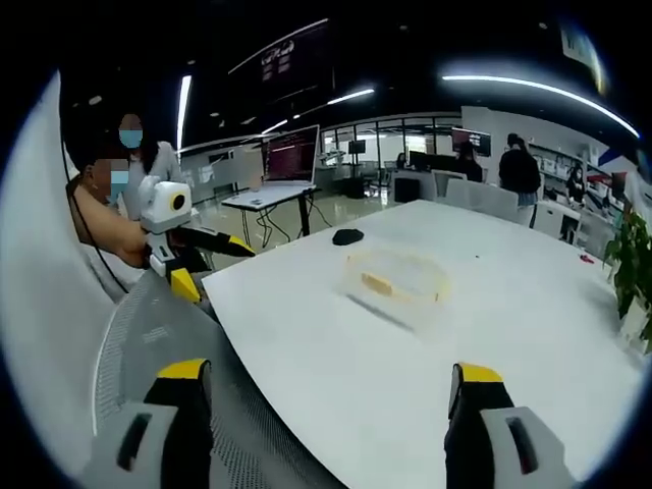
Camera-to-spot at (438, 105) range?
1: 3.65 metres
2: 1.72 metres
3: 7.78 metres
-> 1
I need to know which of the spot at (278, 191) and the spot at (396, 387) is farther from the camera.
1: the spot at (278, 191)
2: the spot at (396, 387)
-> 1
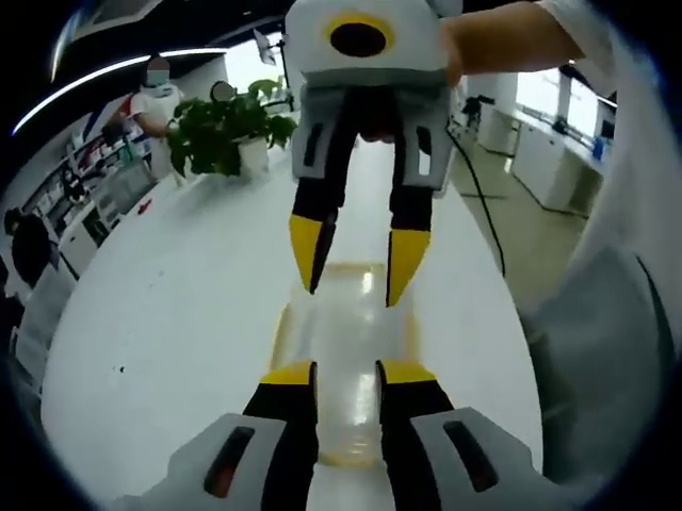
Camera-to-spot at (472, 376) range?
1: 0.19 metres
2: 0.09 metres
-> 1
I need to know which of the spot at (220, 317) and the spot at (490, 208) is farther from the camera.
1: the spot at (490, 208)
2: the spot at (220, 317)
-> 1
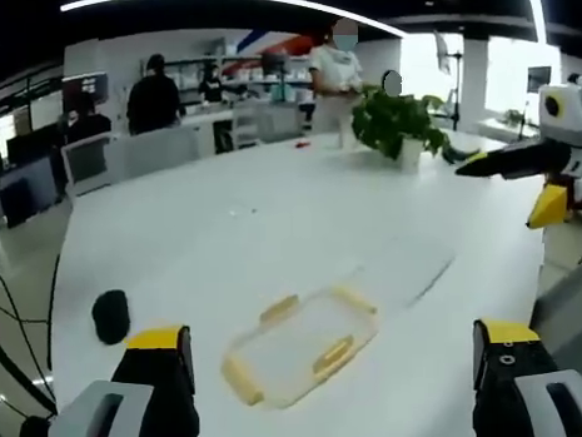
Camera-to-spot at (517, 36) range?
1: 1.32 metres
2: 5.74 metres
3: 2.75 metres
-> 3
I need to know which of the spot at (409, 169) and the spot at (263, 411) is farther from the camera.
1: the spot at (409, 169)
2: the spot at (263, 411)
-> 1
